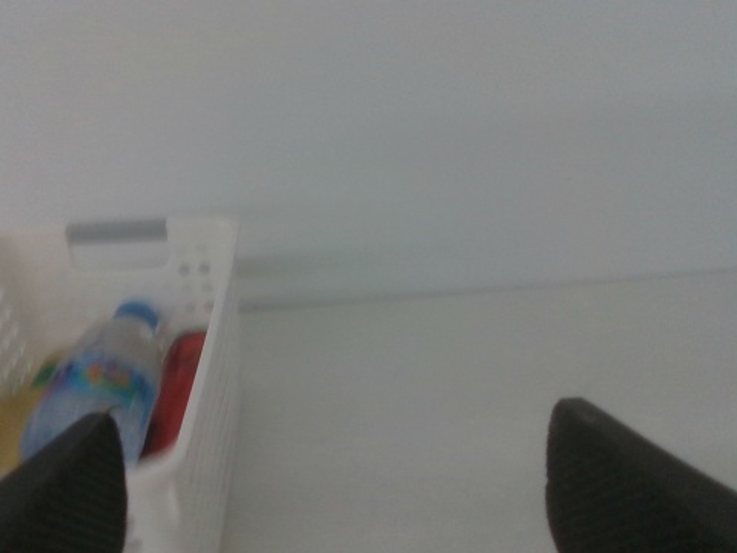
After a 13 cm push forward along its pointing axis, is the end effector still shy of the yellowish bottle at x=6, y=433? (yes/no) Yes.
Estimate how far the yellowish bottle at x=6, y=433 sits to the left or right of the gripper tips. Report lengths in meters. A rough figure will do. Roughly 0.20 m to the left for the yellowish bottle at x=6, y=433.
